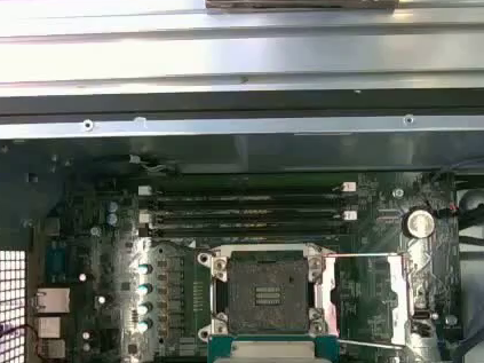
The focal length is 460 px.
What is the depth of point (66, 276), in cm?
33.6
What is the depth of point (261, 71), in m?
0.374
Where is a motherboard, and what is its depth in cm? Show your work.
Location: (129, 241)
Endpoints: (39, 303), (458, 302)
Size in pixels = sqrt((458 - 39)**2 + (303 - 302)**2) = 419 px
Actual size ~ 29.8 cm
Depth = focal length * actual size / size in pixels = 460 * 29.8 / 419 = 32.7 cm
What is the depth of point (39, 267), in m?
0.319
